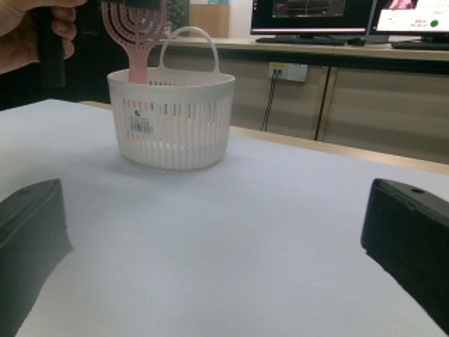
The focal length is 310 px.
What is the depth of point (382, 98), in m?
1.30
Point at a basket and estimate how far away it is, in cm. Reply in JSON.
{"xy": [173, 111], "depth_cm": 32.6}
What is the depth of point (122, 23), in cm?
34.2
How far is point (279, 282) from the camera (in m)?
0.21
